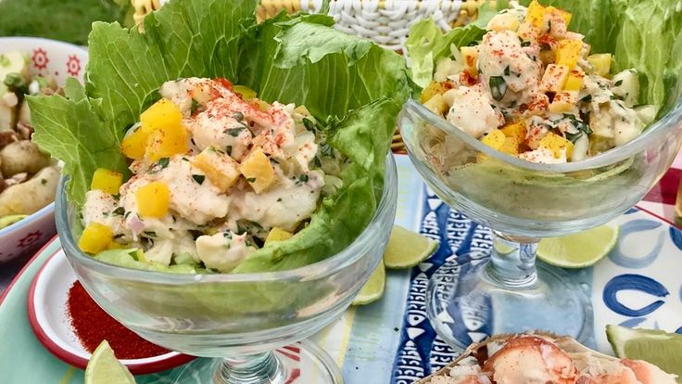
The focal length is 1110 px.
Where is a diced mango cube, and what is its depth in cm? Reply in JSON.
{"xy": [218, 168], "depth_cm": 37.9}
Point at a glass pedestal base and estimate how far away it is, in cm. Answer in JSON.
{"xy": [502, 307], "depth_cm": 51.3}
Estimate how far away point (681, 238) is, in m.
0.52
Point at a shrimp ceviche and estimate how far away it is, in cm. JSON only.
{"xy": [210, 178], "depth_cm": 37.9}
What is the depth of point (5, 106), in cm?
59.0
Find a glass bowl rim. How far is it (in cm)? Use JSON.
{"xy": [238, 278], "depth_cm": 35.1}
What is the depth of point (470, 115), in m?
0.43
